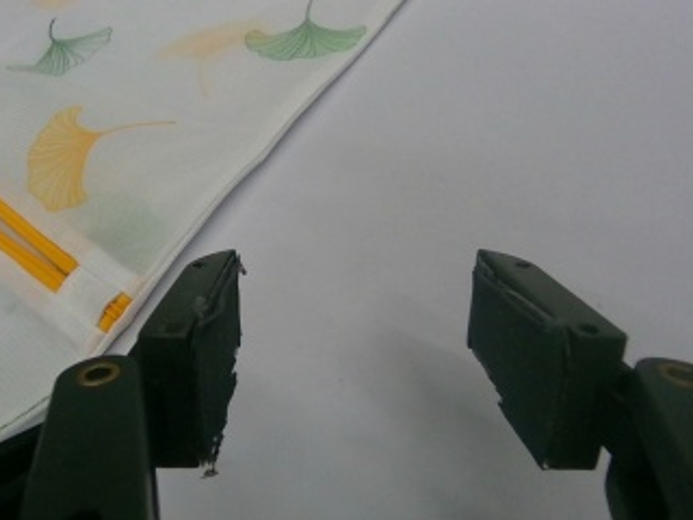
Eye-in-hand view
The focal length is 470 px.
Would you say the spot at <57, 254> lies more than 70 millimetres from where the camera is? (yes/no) Yes
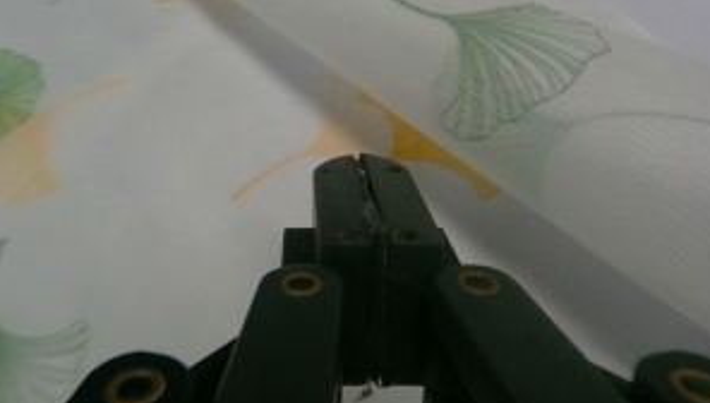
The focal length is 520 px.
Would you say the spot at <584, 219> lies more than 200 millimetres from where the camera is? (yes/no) No
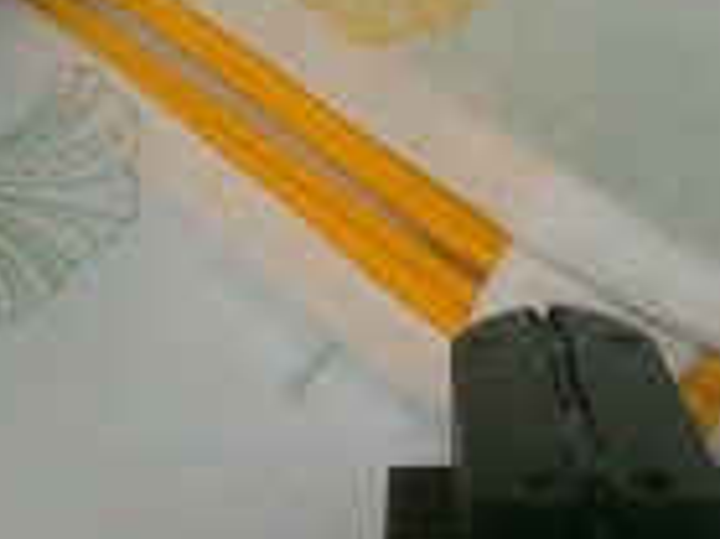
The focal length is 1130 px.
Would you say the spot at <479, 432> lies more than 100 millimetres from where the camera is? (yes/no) No
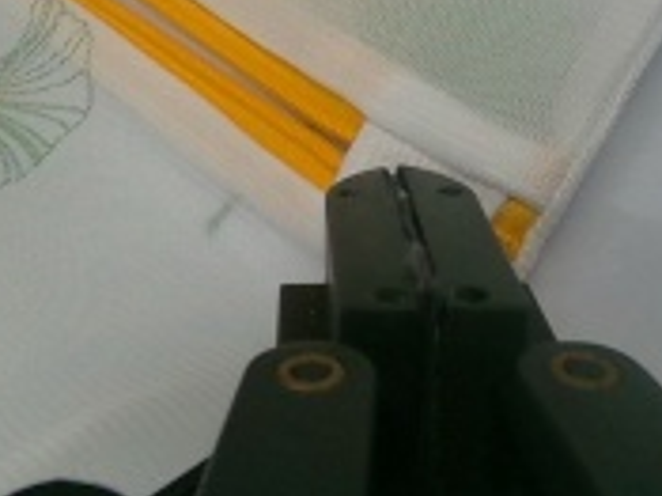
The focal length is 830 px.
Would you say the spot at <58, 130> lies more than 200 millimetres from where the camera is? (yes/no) No
